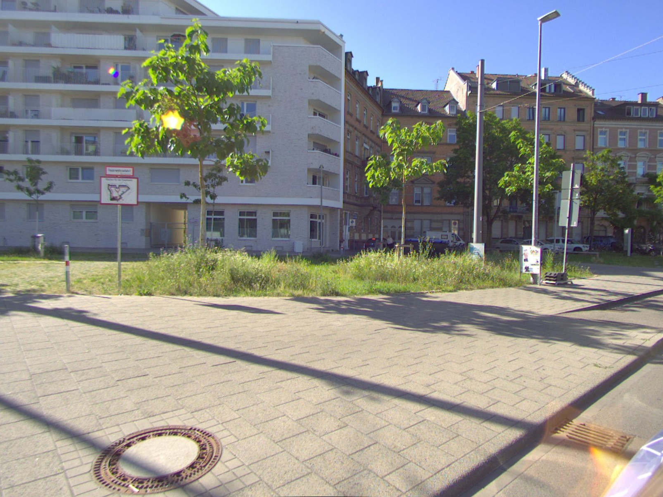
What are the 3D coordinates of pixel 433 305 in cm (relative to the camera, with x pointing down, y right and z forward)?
(111, 206, 839)

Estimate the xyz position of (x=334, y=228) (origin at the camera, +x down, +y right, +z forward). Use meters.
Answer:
(-1.73, 0.26, 37.71)

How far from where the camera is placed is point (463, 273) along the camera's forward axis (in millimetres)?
12433

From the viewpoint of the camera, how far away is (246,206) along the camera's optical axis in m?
34.3

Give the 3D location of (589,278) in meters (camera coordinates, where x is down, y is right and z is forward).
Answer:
(1.08, 9.81, 15.83)

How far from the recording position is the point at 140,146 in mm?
11060

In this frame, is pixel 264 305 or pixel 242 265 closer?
pixel 264 305

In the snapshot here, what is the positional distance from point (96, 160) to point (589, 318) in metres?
35.2

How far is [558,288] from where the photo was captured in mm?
12086

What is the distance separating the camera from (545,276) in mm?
15214

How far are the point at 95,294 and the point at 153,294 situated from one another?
115 cm

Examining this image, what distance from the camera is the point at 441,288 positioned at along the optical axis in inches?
424

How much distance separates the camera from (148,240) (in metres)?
34.8

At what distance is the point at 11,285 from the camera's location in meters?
9.23

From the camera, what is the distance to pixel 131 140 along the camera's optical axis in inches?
389

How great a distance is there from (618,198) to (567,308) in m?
30.9

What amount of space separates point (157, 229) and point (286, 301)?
32341mm

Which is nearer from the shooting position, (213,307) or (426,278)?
(213,307)

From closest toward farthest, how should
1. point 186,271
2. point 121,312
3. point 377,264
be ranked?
point 121,312 < point 186,271 < point 377,264

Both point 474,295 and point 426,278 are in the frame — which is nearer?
point 474,295

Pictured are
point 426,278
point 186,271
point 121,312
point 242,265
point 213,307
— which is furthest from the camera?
point 426,278

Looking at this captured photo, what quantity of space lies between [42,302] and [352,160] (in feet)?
112

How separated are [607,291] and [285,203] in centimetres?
2563
